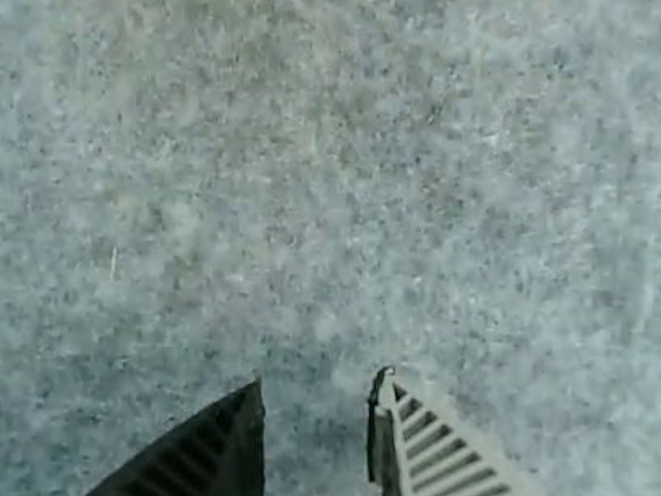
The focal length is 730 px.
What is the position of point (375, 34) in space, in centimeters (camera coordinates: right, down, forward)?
(0.8, -3.7, 13.1)

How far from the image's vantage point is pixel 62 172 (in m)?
0.13

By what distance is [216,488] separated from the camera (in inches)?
3.91

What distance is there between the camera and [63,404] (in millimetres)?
126

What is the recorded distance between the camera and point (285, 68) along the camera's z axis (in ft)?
0.43

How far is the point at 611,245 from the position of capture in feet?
0.40

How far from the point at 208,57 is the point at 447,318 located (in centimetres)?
6.3

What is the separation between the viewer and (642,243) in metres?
0.12

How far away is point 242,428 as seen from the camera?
0.11 meters

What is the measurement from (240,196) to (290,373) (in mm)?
32

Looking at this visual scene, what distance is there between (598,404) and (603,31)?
62 millimetres

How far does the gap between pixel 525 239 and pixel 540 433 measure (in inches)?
1.26

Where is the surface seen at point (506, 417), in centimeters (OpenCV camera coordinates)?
(2.9, 2.8, 12.0)

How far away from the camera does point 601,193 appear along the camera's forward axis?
0.12 meters

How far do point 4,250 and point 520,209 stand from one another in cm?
9.1

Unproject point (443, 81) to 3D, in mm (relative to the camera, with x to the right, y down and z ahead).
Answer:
(19, -28, 129)

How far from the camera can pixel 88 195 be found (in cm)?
13.1

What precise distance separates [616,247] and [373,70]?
0.05m
